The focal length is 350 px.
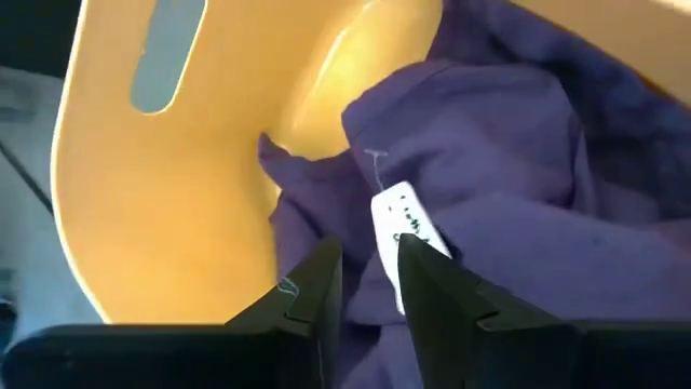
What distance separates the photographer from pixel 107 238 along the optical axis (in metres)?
0.154

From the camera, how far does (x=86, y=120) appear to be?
0.466 feet

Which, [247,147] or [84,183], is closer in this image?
[84,183]

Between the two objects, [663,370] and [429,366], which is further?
[429,366]

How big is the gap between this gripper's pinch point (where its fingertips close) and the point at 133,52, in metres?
0.129

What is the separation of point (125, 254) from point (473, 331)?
155 millimetres

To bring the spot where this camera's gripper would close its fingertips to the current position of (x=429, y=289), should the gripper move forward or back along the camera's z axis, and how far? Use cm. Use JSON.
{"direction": "back", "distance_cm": 3.2}

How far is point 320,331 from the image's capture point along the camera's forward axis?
0.066 metres

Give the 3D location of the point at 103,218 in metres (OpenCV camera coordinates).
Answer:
(-0.107, 0.011, 0.155)

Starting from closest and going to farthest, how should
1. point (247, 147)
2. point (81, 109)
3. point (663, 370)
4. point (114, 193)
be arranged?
point (663, 370), point (81, 109), point (114, 193), point (247, 147)

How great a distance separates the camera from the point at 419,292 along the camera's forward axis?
83 mm

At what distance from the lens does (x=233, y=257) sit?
7.85 inches

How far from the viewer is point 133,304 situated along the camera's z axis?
147 mm

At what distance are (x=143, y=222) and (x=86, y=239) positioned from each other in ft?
0.088

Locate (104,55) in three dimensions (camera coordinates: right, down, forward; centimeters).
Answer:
(-9.4, -5.4, 13.6)

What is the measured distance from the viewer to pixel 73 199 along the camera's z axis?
14.4cm

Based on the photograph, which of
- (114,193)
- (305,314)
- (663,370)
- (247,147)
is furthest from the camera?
(247,147)

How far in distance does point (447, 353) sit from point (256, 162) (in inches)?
7.88

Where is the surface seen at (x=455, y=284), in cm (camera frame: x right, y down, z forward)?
(2.3, 1.8, 7.2)

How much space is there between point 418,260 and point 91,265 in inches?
5.37

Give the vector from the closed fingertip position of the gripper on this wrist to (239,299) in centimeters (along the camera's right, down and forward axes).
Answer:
(-6.6, 3.7, 7.5)

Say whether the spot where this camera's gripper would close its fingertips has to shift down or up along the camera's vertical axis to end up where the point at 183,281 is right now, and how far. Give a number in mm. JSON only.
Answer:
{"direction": "down", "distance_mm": 24}

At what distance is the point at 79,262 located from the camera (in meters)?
0.141

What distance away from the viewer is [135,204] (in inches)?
6.73

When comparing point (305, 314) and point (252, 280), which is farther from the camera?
point (252, 280)

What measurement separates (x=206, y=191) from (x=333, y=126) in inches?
3.56
